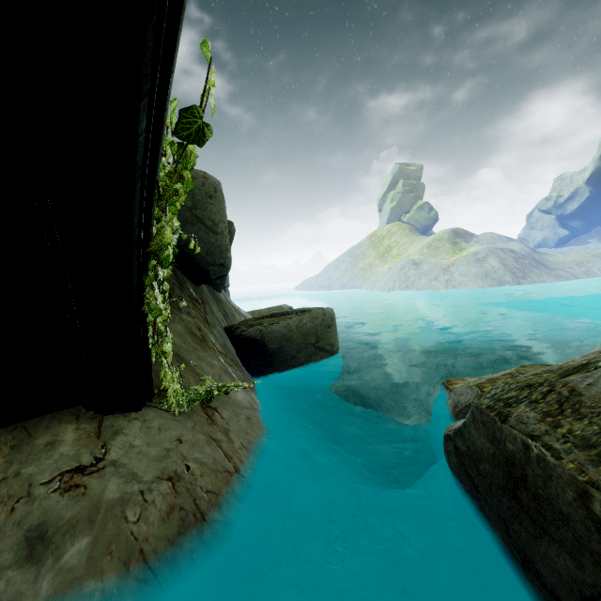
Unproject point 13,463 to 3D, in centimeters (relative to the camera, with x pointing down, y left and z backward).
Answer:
(173, 304, -319)

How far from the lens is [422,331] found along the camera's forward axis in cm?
2903

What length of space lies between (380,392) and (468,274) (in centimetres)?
1833

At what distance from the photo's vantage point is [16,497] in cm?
294

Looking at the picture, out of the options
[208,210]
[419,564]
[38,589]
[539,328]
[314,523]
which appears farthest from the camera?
[539,328]

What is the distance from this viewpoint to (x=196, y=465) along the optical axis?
3.67 meters

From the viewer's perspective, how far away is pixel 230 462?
4012 mm

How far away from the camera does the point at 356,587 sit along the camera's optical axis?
2.85 metres

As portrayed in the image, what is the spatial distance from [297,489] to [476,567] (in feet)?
6.87

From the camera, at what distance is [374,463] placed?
6.69 metres

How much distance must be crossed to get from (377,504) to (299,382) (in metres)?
5.04

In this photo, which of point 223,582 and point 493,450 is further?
point 223,582

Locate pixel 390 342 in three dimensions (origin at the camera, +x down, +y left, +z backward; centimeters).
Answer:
(423, -907, -3039)

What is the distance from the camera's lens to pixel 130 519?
9.57ft

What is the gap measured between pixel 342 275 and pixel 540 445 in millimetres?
58528

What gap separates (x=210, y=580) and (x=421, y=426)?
24.6 ft

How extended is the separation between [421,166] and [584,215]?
3121 cm

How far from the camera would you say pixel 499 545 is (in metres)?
2.73

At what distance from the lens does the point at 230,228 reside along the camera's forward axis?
31.2 feet

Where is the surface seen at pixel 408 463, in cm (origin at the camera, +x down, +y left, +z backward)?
(370, -247, -683)

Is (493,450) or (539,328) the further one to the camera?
(539,328)

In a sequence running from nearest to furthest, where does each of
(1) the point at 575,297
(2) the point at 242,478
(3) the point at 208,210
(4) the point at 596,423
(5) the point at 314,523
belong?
(4) the point at 596,423 < (5) the point at 314,523 < (2) the point at 242,478 < (3) the point at 208,210 < (1) the point at 575,297

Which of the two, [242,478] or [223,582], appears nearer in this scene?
[223,582]
